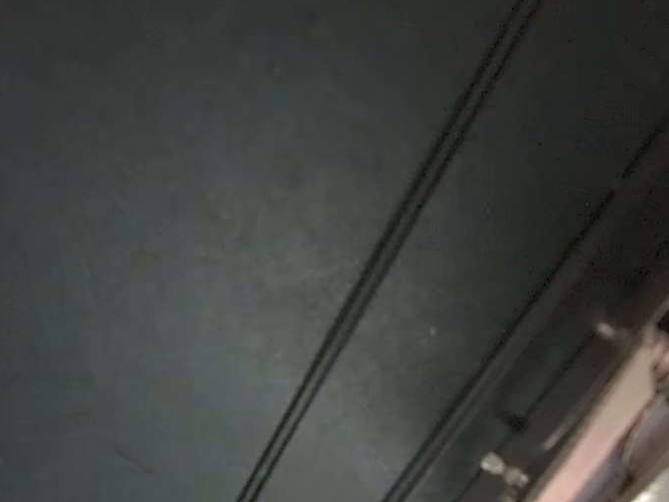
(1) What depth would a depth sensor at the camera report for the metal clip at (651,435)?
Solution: 8.1 centimetres
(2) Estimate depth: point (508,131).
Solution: 7.8 centimetres
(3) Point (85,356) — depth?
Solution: 10.5 centimetres
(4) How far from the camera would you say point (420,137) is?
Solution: 8.1 centimetres
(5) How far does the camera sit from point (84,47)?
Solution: 8.8 centimetres
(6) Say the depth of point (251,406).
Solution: 10.1 centimetres
